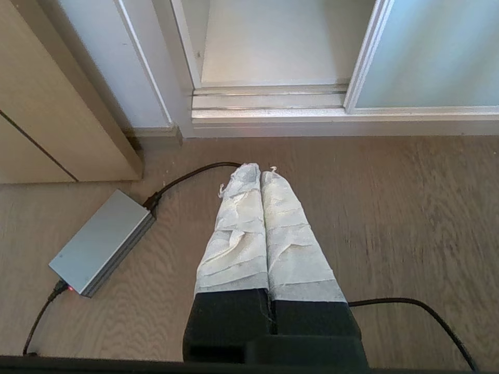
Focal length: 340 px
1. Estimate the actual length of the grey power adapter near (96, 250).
About 20.5 cm.
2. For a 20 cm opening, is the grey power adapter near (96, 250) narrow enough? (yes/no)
Yes.
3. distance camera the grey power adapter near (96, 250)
About 68.4 cm.
